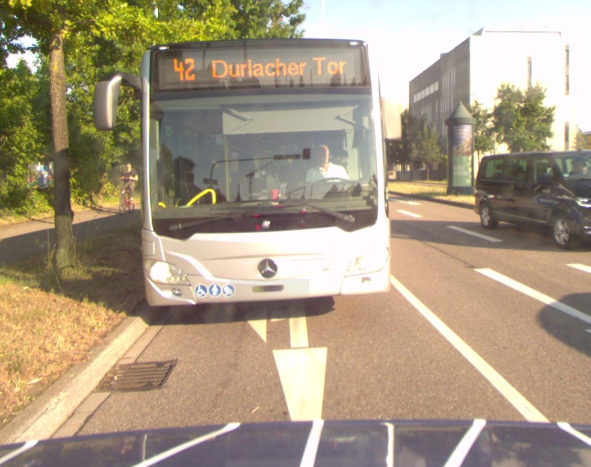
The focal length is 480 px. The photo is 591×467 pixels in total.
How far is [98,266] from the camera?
846 cm

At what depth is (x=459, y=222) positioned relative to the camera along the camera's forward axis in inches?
593

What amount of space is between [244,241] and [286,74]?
1685 millimetres

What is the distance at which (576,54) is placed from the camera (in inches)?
2867

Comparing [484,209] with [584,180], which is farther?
[484,209]

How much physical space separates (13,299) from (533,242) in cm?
982

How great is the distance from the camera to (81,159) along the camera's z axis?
19.0m

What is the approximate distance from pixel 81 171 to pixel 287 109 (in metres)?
16.4

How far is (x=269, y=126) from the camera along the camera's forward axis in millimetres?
4824

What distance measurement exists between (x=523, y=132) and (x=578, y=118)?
40.7 meters

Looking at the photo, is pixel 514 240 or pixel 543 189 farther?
pixel 514 240

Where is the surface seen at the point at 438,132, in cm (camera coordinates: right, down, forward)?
(2356, -1644, 7513)

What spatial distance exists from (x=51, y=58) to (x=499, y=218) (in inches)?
384

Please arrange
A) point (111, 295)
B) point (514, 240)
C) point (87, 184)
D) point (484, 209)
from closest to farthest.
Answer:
point (111, 295) → point (514, 240) → point (484, 209) → point (87, 184)

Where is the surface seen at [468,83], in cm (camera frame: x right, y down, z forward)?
(2865, -2466, 7454)

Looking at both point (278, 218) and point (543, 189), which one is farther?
point (543, 189)

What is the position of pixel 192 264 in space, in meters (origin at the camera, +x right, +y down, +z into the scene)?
(-0.95, 0.27, 4.64)

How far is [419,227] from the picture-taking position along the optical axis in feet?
45.9

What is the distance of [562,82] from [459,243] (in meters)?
78.3

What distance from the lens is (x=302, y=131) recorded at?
479 centimetres

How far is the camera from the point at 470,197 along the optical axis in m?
23.7

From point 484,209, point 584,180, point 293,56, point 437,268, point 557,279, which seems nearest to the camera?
point 293,56

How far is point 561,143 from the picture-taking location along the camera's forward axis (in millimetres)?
74579
